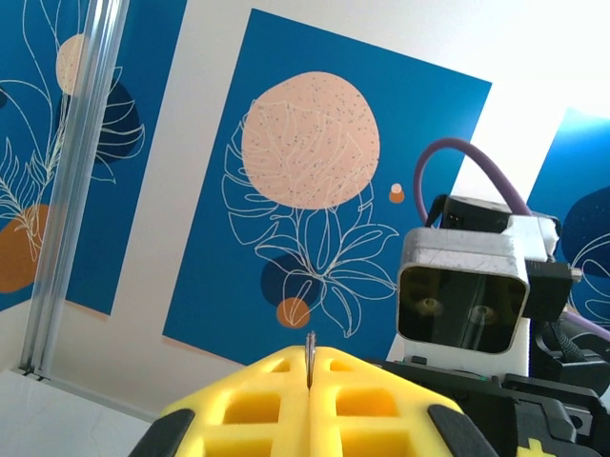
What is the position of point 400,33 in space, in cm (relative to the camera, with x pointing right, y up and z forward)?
(15.5, 31.6, 60.6)

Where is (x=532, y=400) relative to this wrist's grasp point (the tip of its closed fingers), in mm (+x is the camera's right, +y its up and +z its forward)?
(87, -33, 52)

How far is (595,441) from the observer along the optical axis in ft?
0.482

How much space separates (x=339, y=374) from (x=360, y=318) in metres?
0.626

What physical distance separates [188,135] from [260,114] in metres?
0.136

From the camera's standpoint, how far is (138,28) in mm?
646

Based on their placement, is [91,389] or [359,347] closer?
[359,347]

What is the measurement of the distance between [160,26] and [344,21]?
31.6 cm

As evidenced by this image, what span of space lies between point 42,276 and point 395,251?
0.657 metres

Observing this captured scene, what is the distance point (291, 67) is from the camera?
630 millimetres

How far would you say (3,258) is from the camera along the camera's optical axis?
0.609 metres

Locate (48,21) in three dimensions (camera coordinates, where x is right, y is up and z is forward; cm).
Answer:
(-38.1, 30.6, 55.0)

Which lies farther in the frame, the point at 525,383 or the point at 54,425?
the point at 54,425

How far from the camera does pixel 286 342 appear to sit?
70.1cm

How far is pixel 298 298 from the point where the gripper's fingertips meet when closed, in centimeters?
60.1

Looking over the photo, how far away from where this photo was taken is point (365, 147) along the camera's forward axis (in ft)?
2.088

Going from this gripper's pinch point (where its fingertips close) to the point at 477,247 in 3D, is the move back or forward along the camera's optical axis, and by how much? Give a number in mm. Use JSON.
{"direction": "forward", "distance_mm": 43}

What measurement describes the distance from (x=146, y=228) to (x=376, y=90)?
1.580ft

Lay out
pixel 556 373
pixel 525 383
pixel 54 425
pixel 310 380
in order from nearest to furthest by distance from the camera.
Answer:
pixel 310 380 < pixel 525 383 < pixel 556 373 < pixel 54 425

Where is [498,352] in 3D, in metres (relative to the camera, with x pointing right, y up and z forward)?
(0.079, -0.052, 0.153)

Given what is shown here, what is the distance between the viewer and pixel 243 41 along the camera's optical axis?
63.2 cm

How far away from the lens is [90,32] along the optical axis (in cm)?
62.0

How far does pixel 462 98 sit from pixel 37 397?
887 millimetres

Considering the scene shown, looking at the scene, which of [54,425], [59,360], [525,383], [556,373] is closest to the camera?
[525,383]

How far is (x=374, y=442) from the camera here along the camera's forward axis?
6.0 cm

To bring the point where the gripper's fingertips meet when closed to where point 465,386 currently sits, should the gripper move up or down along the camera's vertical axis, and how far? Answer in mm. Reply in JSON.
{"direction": "down", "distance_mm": 31}
